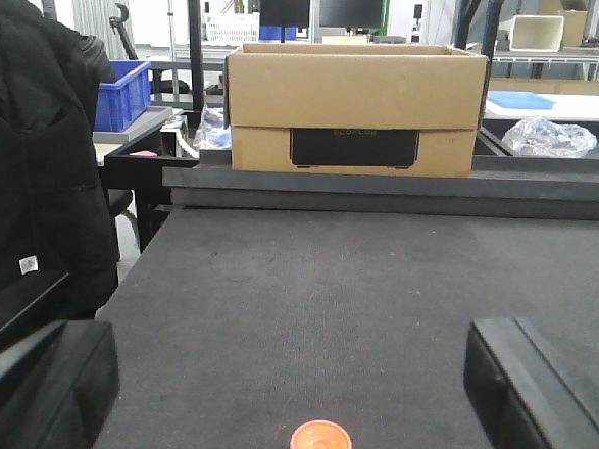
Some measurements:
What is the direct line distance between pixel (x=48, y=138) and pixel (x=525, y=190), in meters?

I'd say 0.893 m.

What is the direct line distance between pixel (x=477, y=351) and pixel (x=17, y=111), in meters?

I'd say 1.034 m.

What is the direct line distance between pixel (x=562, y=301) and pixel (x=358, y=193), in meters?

I'd say 0.381 m.

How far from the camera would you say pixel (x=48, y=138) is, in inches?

Approximately 37.6 in.

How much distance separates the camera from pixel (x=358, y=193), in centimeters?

Depth: 94.7 cm.

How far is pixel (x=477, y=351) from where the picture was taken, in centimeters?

10.0 cm.

